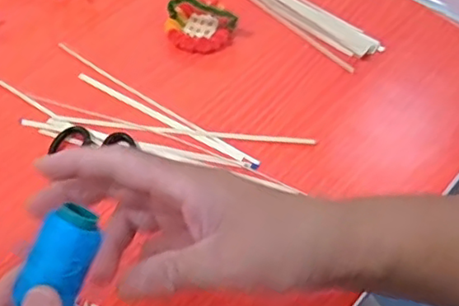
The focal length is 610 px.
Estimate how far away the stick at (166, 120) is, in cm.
48.4
